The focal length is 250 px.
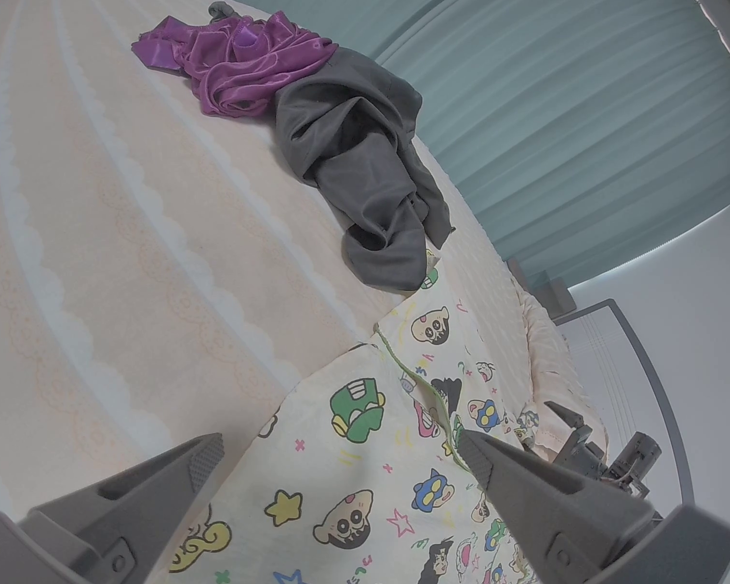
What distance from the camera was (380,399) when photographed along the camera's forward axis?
173 mm

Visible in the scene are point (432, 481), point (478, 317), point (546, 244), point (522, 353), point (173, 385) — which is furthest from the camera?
point (546, 244)

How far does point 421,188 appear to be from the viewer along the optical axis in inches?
13.29

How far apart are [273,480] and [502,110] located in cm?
160.9

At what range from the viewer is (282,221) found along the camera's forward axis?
194 millimetres

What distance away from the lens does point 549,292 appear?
1.355 meters

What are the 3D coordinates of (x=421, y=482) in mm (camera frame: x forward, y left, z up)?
(174, -52, -159)

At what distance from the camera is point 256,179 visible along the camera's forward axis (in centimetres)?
19.4

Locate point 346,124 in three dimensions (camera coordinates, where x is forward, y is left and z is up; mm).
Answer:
(233, 16, 175)

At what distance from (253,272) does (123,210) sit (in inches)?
3.59

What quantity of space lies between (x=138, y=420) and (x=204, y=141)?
8.33 inches

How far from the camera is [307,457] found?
12.1 centimetres

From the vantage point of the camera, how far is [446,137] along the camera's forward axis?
1.224 meters

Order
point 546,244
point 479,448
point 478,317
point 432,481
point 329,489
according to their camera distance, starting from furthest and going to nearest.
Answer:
point 546,244 > point 478,317 > point 432,481 > point 329,489 > point 479,448

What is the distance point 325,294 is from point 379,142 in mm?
182

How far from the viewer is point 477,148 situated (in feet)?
3.955

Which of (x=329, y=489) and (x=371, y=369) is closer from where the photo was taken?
(x=329, y=489)

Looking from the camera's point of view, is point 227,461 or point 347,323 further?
point 347,323

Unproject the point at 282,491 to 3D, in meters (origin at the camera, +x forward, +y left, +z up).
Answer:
(0.101, 0.041, -0.104)

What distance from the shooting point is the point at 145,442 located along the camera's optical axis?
72 mm

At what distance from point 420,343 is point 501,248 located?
1.484m

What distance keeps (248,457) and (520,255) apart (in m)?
1.712

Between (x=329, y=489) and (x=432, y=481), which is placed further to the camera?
(x=432, y=481)
